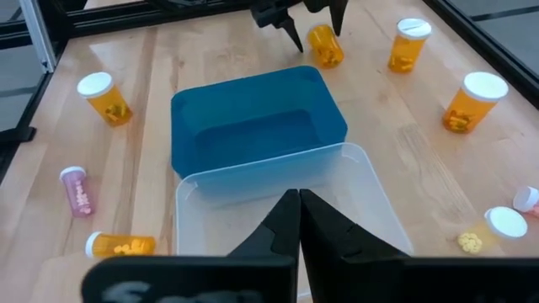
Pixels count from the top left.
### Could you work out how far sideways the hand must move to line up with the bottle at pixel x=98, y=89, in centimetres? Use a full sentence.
With respect to the gripper tips, the lateral displacement of the bottle at pixel x=98, y=89 is 23.7cm left.

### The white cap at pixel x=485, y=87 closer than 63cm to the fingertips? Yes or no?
Yes.

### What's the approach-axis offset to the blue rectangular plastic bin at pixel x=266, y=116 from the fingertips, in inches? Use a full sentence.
The forward distance from the fingertips along the approach axis to the blue rectangular plastic bin at pixel x=266, y=116 is 11.3in.

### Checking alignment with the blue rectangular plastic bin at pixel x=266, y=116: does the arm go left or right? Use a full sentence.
The blue rectangular plastic bin at pixel x=266, y=116 is positioned to the gripper's left.

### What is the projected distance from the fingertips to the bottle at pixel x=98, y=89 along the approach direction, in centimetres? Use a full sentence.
Projected onto the approach axis, the distance from the fingertips to the bottle at pixel x=98, y=89 comes to 26.4cm.

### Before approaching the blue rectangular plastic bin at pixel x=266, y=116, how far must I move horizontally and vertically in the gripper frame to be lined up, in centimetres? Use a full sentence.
Aligning the claw with the blue rectangular plastic bin at pixel x=266, y=116 in the gripper frame takes 1.7cm left and 3.3cm down.

